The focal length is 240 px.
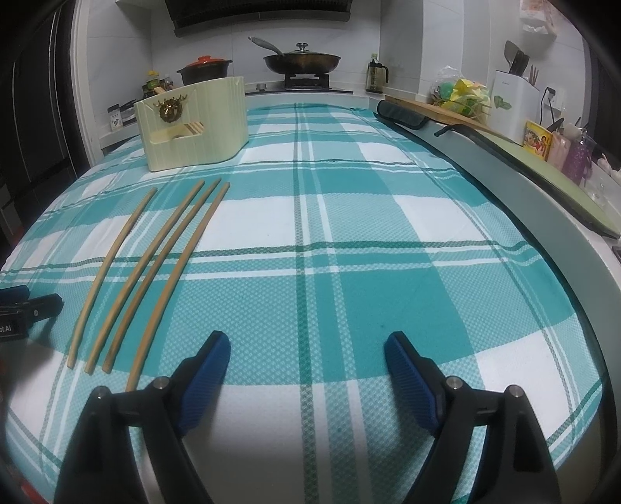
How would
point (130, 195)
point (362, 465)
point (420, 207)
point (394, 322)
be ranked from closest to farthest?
point (362, 465) → point (394, 322) → point (420, 207) → point (130, 195)

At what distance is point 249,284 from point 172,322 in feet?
0.175

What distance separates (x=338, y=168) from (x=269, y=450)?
281 mm

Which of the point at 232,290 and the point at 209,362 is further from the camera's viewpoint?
the point at 232,290

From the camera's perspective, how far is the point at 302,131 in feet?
1.309

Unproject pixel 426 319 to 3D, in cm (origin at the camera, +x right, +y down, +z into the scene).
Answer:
(6.9, 3.0, 12.3)

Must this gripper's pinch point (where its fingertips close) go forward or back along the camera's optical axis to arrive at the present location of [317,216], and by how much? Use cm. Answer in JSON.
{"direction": "forward", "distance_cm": 6.5}

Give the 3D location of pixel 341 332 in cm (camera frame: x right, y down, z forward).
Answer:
(1.8, 3.4, 12.0)

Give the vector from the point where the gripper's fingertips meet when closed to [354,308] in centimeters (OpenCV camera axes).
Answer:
(2.6, -1.4, 0.2)

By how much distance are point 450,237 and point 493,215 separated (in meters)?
0.106

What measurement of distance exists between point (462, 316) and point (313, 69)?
3.219 ft

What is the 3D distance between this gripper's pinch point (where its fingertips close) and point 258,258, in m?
0.063

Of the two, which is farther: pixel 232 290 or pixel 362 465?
pixel 232 290

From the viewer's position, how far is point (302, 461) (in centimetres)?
7.4

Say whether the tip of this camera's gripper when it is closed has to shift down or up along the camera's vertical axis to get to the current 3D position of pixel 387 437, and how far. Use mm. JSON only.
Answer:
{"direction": "down", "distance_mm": 37}

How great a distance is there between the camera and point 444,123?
0.312 metres

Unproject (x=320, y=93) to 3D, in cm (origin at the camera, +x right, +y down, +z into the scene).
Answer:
(4.3, -55.0, 60.3)

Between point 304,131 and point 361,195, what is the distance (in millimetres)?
266

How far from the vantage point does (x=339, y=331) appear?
0.396 feet

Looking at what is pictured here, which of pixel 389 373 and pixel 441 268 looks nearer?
pixel 389 373

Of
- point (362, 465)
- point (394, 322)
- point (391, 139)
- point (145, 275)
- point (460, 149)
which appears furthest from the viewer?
point (391, 139)

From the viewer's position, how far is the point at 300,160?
28.8 centimetres

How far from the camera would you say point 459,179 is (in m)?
0.272

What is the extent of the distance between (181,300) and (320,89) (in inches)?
34.24

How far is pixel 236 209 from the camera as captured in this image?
20.5cm

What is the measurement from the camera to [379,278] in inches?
5.77

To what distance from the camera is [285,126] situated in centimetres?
43.2
